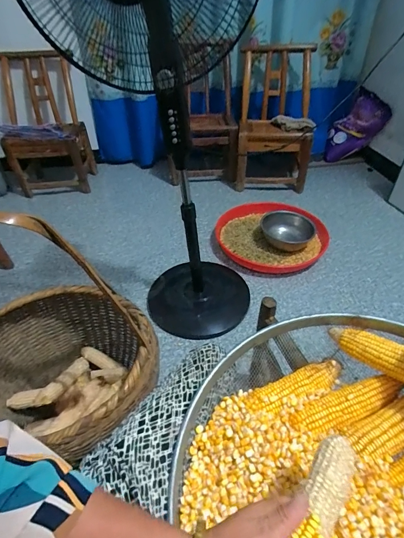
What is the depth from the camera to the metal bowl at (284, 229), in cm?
134.2
